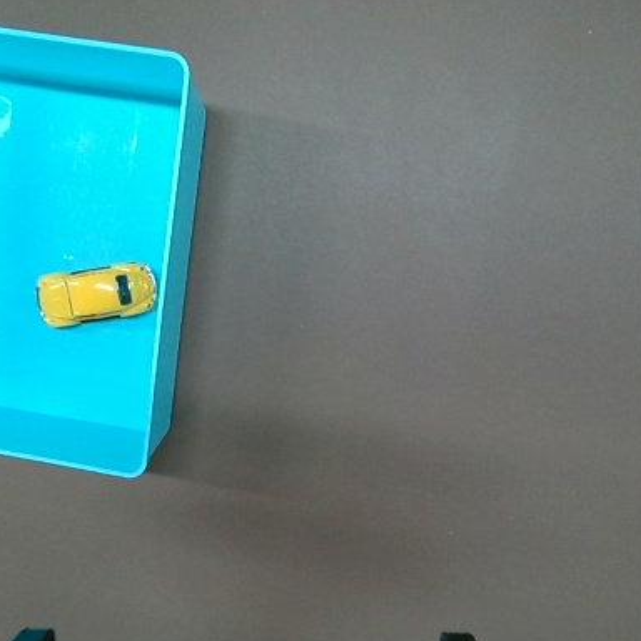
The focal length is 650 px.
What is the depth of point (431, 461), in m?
0.604
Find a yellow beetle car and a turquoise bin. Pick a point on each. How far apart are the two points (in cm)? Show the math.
Yellow beetle car: at (74, 297), depth: about 56.0 cm
Turquoise bin: at (29, 156), depth: about 57.7 cm
Offset in the image plane: about 13.9 cm
Depth offset = 57.7 - 56.0 = 1.7 cm
Total distance = sqrt(offset in the image plane^2 + depth offset^2) = sqrt(13.9^2 + 1.7^2) = 14.0 cm
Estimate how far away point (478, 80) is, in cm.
53.0
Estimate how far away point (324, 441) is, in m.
0.608
